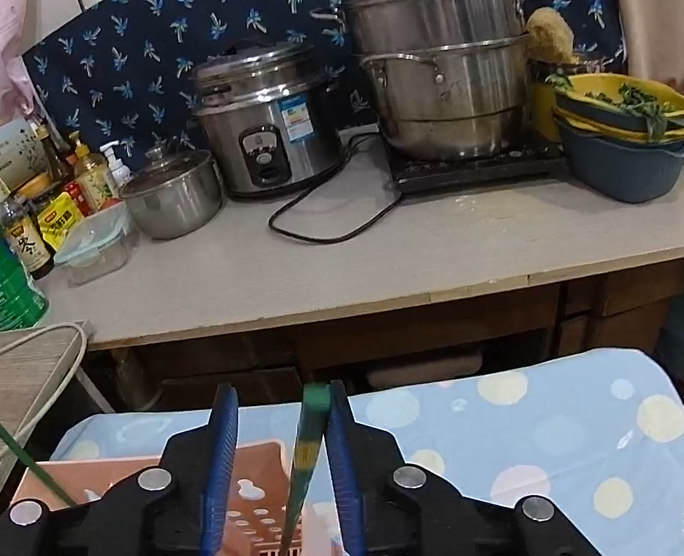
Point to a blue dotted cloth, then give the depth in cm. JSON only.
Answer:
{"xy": [553, 450], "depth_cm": 30.6}

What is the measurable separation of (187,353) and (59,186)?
0.503 m

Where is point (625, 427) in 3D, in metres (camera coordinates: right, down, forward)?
(0.254, 0.125, 0.298)

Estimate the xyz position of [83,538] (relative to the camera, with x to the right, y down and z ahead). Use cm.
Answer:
(-4.4, 4.7, 5.6)

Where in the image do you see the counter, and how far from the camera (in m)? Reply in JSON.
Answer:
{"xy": [415, 249], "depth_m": 0.537}

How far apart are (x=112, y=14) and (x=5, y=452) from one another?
0.948 metres

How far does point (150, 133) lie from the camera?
0.995 m

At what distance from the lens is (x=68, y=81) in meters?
0.863

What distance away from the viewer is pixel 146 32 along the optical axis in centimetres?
80.5

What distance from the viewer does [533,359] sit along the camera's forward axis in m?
0.753

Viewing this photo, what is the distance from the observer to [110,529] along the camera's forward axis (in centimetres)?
5.5

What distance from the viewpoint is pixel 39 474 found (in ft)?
0.698

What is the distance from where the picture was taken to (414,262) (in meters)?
0.516

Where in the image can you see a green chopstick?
(302, 471)

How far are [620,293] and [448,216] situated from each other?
1.080 ft

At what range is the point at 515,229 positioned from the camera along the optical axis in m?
0.528

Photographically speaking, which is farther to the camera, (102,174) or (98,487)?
(102,174)

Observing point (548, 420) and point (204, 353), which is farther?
point (204, 353)

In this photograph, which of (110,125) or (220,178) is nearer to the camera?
(220,178)

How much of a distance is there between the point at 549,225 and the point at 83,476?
1.878 ft
